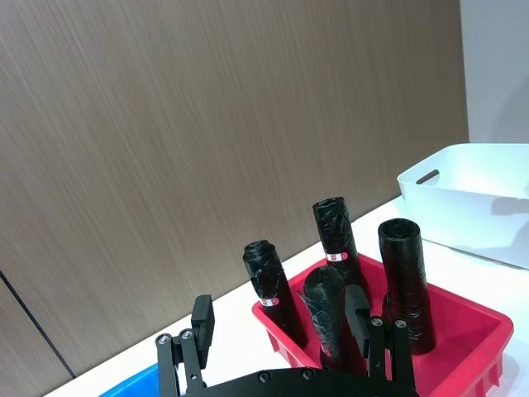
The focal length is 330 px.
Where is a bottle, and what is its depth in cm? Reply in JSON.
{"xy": [261, 260], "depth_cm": 38.5}
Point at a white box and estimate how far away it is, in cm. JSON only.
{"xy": [465, 194], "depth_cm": 46.0}
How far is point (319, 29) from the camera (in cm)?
59.4
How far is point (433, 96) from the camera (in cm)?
75.7
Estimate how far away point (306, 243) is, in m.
0.674
